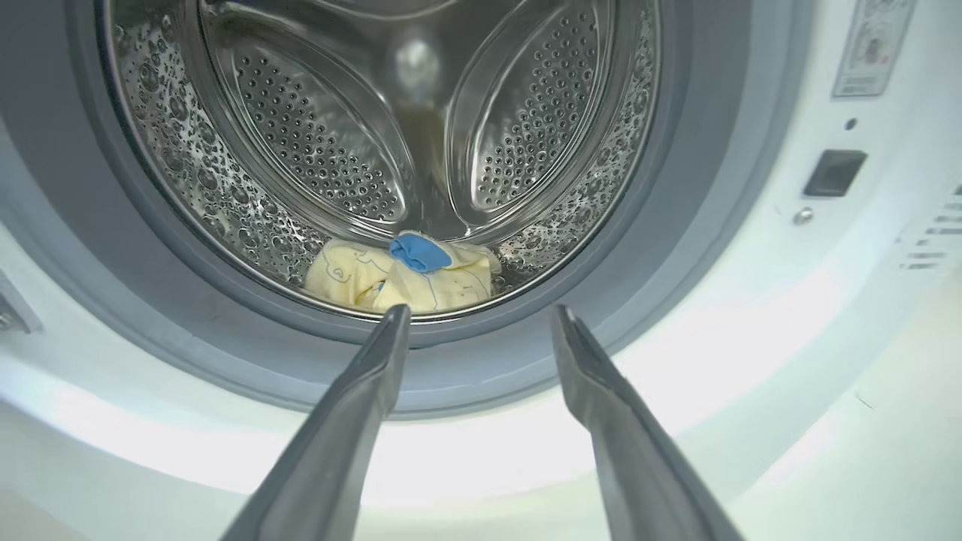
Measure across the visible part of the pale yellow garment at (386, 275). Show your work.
True size ≈ 17.7 cm
Edge pixels: (307, 275), (491, 277)
Size in the image = sqrt((491 - 307)^2 + (277 - 275)^2) = 184 px
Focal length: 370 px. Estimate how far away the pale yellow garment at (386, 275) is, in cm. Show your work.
Depth = focal length * true size / size in the image = 370 * 17.7 / 184 = 35.6 cm
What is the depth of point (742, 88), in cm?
12.8
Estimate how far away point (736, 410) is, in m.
0.225
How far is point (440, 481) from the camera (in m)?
0.267
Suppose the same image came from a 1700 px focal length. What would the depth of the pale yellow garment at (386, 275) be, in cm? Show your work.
Depth = focal length * true size / size in the image = 1700 * 17.7 / 184 = 163.5 cm
